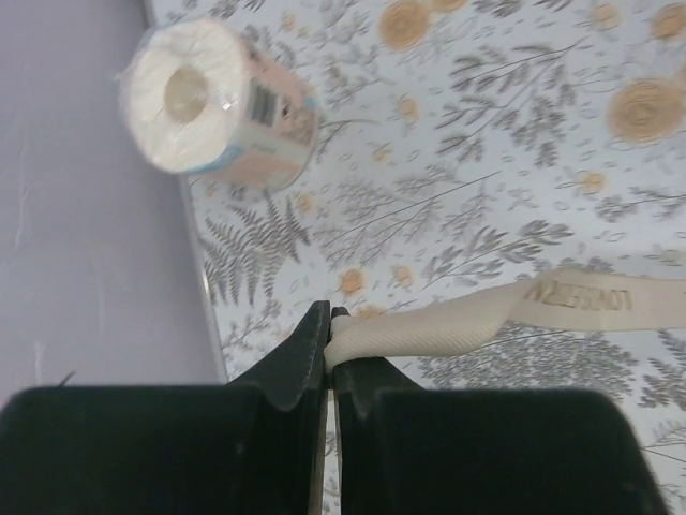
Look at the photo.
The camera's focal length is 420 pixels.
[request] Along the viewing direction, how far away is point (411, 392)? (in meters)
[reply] The depth is 0.034 meters.
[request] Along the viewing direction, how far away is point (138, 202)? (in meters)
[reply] The depth is 0.425 meters.
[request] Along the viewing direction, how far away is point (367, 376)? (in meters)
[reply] The depth is 0.083 meters.
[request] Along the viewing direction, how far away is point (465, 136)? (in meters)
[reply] The depth is 0.313 meters.
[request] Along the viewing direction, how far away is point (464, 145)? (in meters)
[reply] The depth is 0.313 meters.
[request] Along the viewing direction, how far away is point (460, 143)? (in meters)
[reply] The depth is 0.314 meters.
